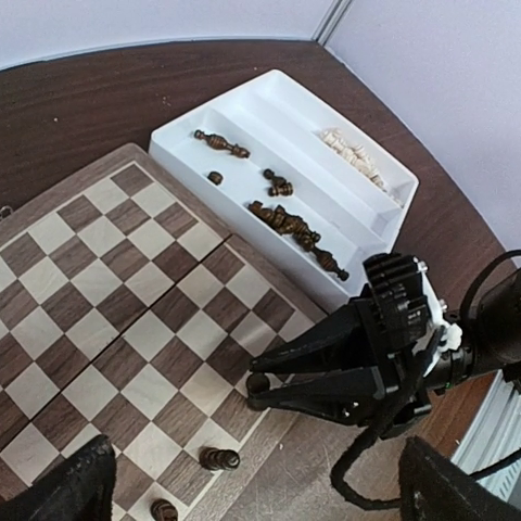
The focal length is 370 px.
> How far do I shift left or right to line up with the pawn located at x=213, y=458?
2.9 cm left
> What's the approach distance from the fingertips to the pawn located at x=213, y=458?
8.3 cm
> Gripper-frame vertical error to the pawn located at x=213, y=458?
11.3 cm down
